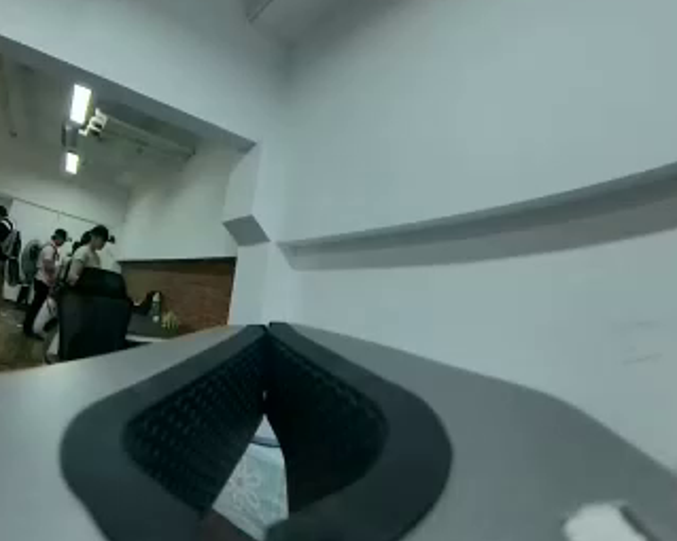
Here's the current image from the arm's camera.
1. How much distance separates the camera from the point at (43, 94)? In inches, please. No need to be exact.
112 inches
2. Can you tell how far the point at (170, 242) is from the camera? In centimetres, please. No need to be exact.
335 centimetres
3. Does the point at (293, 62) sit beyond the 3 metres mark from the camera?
nope
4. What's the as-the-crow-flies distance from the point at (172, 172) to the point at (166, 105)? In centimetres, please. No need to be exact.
275 centimetres
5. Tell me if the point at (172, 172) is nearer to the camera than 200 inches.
yep
